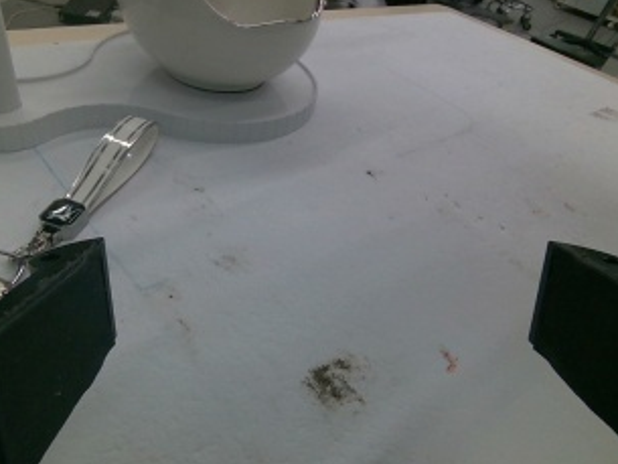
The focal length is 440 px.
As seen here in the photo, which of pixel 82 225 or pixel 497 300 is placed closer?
pixel 82 225

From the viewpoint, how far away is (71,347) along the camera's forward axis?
7.3 cm

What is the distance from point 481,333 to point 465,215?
9.3 centimetres

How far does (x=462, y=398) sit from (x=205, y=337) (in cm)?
10.7

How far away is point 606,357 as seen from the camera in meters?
0.081

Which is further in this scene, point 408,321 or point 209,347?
point 408,321

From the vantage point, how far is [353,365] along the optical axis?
0.181 m

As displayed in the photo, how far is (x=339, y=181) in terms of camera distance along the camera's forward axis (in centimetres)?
27.8

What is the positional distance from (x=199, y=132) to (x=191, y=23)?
2.46 inches

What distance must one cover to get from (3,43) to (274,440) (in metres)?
0.234

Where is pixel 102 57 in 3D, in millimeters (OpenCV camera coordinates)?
(-149, -126, 307)

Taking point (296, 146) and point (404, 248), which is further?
point (296, 146)

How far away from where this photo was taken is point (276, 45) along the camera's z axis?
0.273m

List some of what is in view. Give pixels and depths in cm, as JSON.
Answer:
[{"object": "striped strap", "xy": [104, 167], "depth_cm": 21.4}]

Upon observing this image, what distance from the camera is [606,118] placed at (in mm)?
480

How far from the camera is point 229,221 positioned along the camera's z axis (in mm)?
228

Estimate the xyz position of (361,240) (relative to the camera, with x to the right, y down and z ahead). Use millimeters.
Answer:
(28, 4, 241)

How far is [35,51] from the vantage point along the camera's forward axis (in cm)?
29.5
